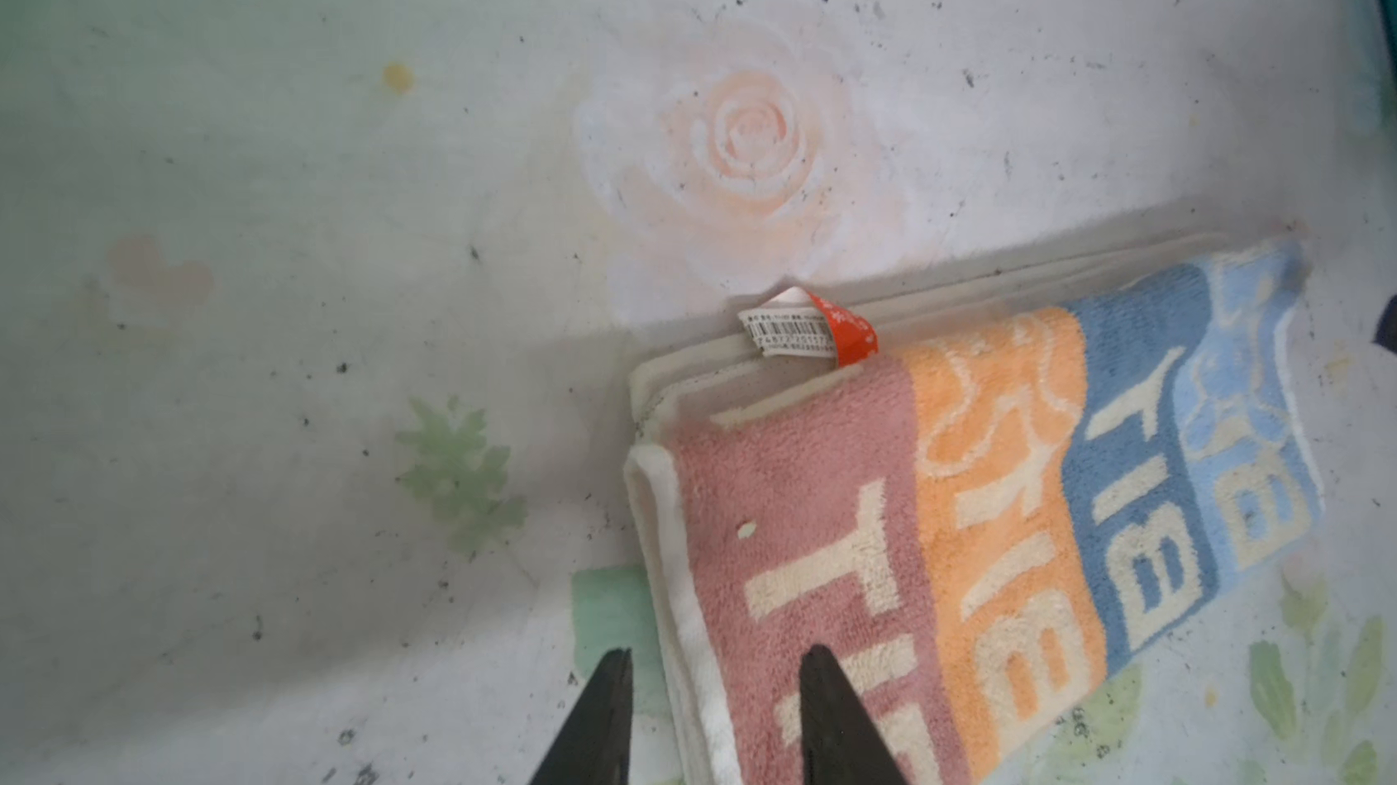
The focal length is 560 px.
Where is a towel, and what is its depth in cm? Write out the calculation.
Pixel: (973, 511)
Edges: (933, 339), (1056, 718)
Apparent span = √((1056 − 933)² + (718 − 339)²) = 398 px
Actual span ≈ 11.4 cm
Depth = focal length × actual span / apparent span = 560 × 11.4 / 398 = 16.0 cm
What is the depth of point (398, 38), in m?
0.12
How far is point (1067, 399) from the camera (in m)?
0.16
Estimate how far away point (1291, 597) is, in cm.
25.4
